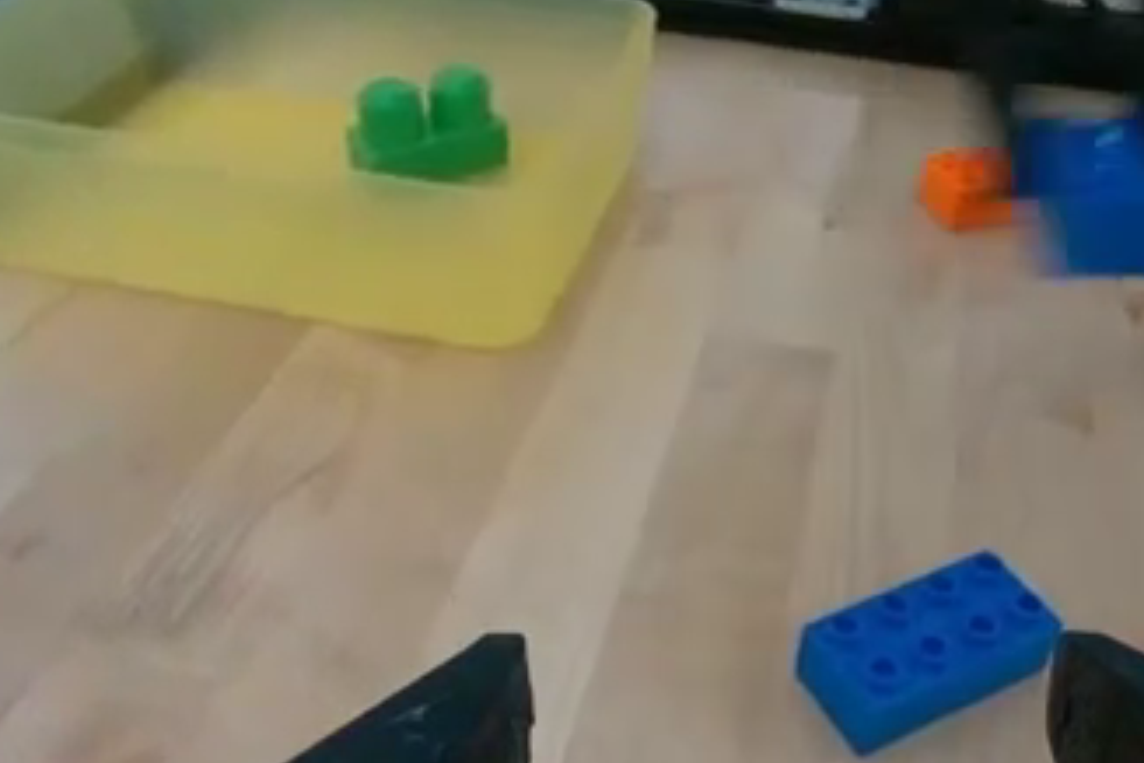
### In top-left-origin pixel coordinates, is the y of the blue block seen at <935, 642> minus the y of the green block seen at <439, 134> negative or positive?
Positive

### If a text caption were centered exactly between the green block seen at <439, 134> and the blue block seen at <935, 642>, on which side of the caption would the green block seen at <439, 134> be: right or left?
Left

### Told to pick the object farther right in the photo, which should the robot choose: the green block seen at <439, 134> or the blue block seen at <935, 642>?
The blue block

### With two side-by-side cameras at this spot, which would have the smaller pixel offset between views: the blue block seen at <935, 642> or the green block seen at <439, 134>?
The green block

